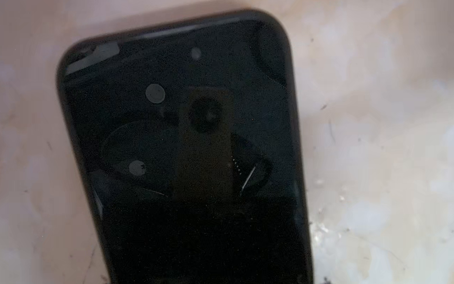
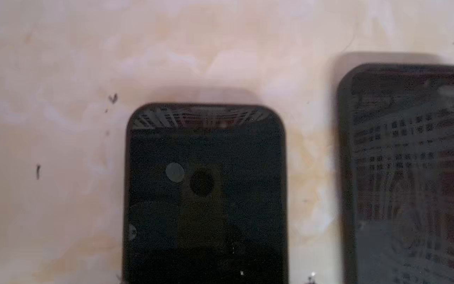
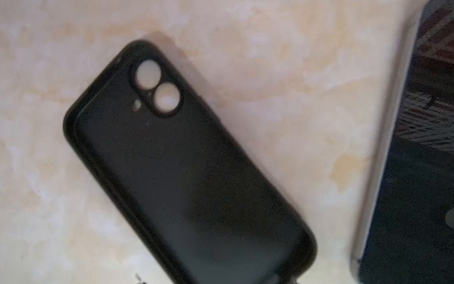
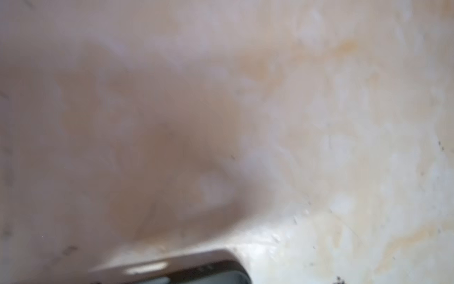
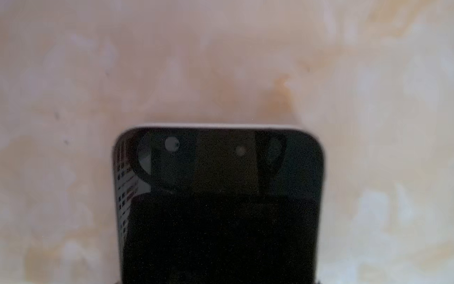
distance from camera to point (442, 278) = 9.5 centimeters.
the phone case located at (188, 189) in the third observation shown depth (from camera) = 13.1 centimeters.
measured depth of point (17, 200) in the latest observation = 8.5 centimeters.
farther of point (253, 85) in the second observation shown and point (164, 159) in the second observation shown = Point (253, 85) in the second observation shown.
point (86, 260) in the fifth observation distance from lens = 8.8 centimeters.
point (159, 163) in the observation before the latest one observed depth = 11.2 centimeters.
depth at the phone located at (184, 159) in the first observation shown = 8.2 centimeters.
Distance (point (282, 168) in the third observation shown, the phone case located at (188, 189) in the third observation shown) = 5.4 centimeters.
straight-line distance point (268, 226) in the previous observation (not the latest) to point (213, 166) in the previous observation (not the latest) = 4.6 centimeters.
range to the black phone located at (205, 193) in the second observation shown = 10.4 centimeters.
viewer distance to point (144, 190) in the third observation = 13.2 centimeters.
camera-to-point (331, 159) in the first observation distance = 9.6 centimeters.
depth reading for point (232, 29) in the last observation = 8.3 centimeters.
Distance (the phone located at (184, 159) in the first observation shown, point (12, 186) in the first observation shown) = 6.5 centimeters.
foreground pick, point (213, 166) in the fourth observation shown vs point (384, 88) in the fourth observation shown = Point (213, 166) in the fourth observation shown.
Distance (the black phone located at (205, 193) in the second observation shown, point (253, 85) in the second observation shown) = 5.9 centimeters.
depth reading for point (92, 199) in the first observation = 8.0 centimeters.
